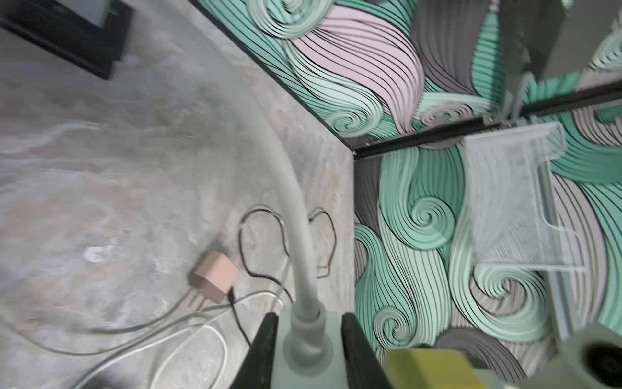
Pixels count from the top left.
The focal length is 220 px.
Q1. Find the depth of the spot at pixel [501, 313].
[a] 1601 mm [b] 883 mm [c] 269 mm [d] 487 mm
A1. [d] 487 mm

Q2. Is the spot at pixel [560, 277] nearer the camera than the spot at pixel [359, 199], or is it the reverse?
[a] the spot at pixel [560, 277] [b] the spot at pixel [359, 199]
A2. [a] the spot at pixel [560, 277]

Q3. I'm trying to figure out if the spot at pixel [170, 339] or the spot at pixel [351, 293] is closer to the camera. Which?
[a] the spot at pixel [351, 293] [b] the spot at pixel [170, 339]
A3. [b] the spot at pixel [170, 339]

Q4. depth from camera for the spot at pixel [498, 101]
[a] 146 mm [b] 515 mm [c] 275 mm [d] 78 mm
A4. [b] 515 mm

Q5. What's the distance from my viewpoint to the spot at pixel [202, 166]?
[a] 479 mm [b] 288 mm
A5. [b] 288 mm

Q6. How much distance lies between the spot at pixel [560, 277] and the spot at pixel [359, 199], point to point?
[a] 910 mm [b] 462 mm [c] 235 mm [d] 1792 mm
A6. [b] 462 mm

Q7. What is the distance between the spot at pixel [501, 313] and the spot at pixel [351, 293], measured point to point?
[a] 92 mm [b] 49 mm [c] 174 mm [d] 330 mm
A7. [d] 330 mm

